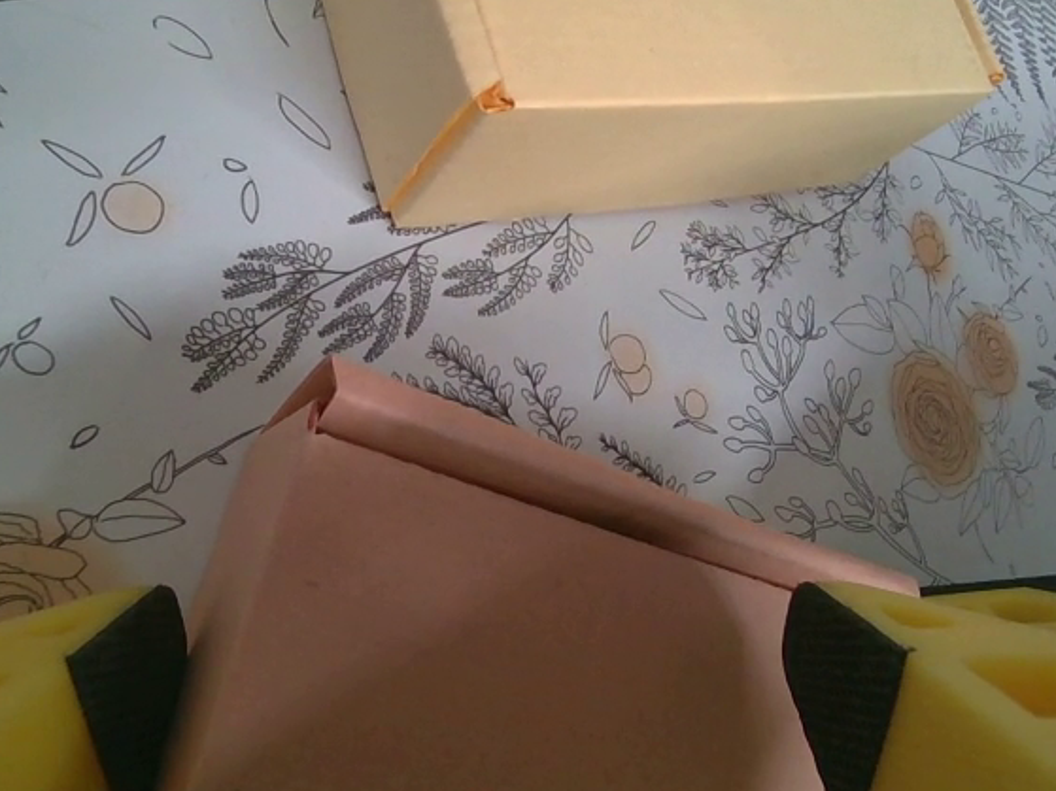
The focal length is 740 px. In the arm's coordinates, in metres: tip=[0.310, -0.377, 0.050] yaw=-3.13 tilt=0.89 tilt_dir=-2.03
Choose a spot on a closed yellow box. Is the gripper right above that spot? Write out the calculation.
Closed yellow box: at (694, 29)
Where the gripper would land: (487, 619)
Error right in the image ≈ 0.037 m
Error up in the image ≈ 0.097 m
Image right, in the arm's axes = (cos(yaw), sin(yaw)) = (cos(-3.13), sin(-3.13)) = (-1.000, -0.012)
Image up, in the arm's axes = (-sin(yaw), cos(yaw)) = (0.012, -1.000)
Move = error right × image right + error up × image up = 0.037 × (-1.000, -0.012) + 0.097 × (0.012, -1.000) = (-0.036, -0.097) m
New position = tip + move = (0.310, -0.377) + (-0.036, -0.097) = (0.274, -0.474) m
Distance to move = √((-0.036)² + (-0.097)²) = 0.103 m
Lined up (within 0.02 m)? 0.103 ≥ 0.02, so no
